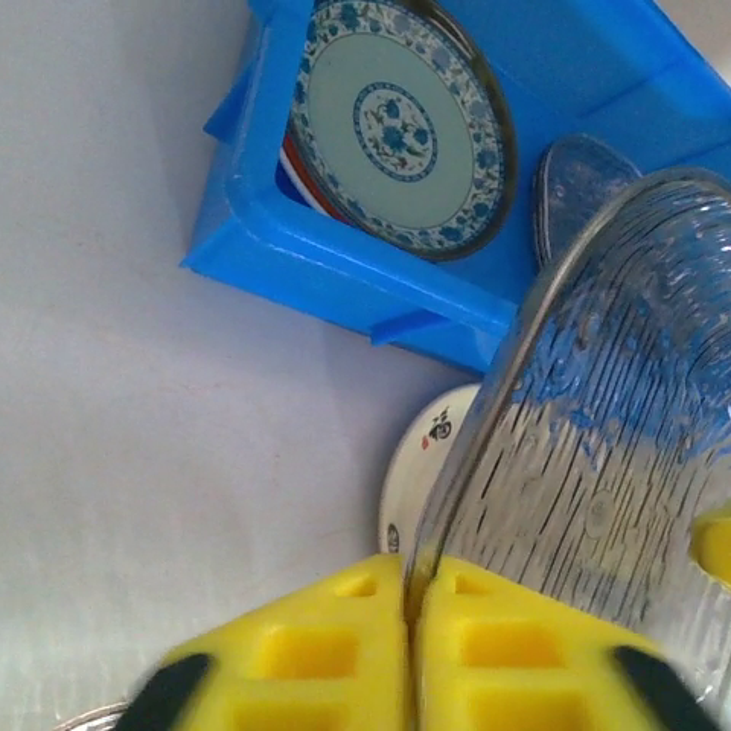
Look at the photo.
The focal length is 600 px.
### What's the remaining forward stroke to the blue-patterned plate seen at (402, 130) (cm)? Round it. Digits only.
26

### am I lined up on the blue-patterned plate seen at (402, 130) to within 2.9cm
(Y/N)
N.

